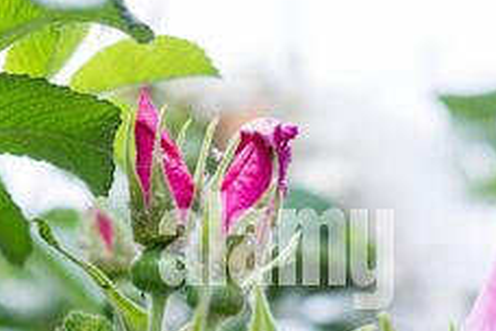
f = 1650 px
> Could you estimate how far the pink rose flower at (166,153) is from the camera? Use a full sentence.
Seen from the camera, the pink rose flower at (166,153) lies at a depth of 23.9 centimetres.
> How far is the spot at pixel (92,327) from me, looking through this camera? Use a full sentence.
The distance between the lens and the spot at pixel (92,327) is 24.0 centimetres.
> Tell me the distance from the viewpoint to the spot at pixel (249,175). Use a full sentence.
The z-distance from the camera to the spot at pixel (249,175) is 23.8 centimetres.
